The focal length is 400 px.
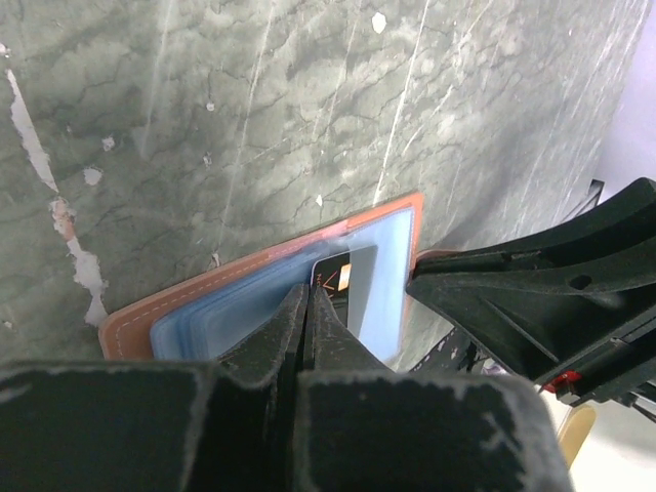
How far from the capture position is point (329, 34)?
13.2cm

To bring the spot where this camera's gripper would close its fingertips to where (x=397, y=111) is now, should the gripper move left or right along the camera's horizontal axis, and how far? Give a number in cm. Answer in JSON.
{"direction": "right", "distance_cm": 2.9}

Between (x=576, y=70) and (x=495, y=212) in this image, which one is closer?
(x=495, y=212)

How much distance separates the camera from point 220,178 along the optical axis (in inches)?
4.79

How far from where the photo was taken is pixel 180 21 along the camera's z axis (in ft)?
0.320

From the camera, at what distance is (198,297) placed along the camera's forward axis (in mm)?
128

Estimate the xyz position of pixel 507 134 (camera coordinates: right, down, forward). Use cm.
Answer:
(12.3, -7.7, 27.0)

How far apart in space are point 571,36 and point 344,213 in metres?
0.254

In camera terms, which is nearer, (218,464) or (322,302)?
(218,464)

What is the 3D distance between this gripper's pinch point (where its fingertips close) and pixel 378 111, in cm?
7.9

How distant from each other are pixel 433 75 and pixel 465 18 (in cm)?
3.3

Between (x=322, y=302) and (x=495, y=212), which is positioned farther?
(x=495, y=212)

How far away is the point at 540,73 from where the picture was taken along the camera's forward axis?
27.4 centimetres

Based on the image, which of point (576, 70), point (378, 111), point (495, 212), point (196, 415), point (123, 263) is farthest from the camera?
point (576, 70)

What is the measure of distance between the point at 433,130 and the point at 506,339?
0.378ft

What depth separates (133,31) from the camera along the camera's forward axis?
91 mm

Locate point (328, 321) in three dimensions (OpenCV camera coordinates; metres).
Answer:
(0.000, 0.020, 0.108)

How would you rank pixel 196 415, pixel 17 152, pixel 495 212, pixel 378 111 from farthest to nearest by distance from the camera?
pixel 495 212, pixel 378 111, pixel 17 152, pixel 196 415

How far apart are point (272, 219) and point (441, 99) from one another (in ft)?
0.362

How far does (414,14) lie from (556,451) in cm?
16.9

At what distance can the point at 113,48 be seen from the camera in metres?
0.089

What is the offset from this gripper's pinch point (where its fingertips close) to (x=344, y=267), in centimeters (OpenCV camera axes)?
(0.7, -1.1, 2.7)

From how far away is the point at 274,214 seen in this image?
0.467ft

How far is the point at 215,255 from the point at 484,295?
137mm

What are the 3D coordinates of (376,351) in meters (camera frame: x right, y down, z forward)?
(0.028, 0.059, 0.230)

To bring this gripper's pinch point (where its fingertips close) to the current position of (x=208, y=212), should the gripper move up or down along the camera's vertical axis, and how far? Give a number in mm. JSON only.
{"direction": "up", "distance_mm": 30}

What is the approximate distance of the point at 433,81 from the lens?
18.4cm
